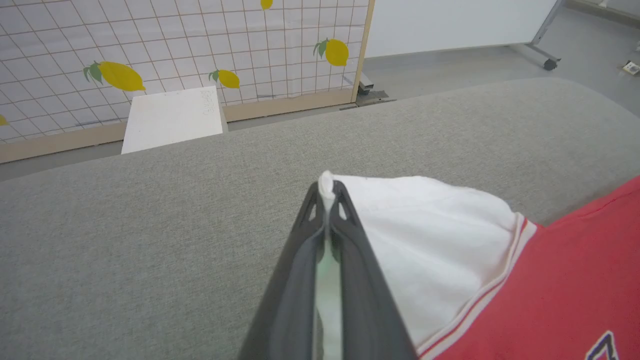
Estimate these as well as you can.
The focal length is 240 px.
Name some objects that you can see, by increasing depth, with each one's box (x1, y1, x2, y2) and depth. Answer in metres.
lemon print partition screen: [0, 0, 373, 146]; 0.529 m
white panel: [122, 86, 224, 154]; 0.594 m
whiteboard: [365, 0, 556, 58]; 0.946 m

